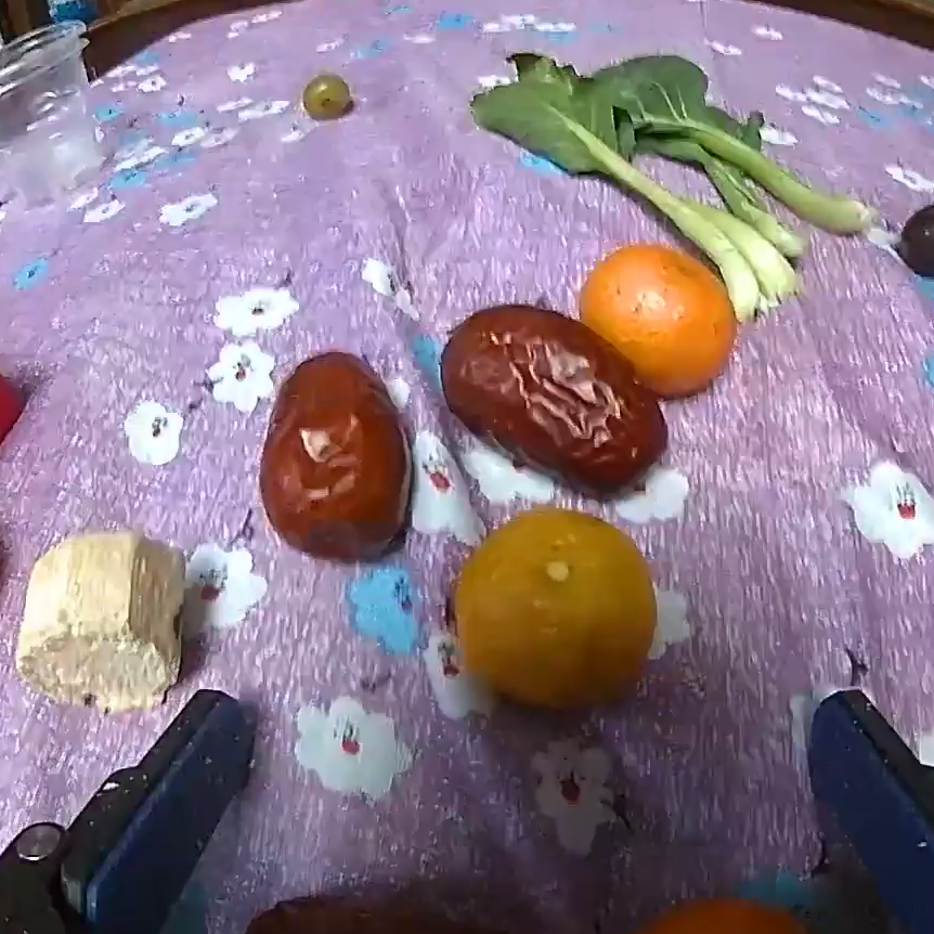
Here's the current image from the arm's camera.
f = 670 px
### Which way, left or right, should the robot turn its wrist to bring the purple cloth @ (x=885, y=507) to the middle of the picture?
right

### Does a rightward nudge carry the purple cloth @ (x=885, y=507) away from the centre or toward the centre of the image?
away from the centre

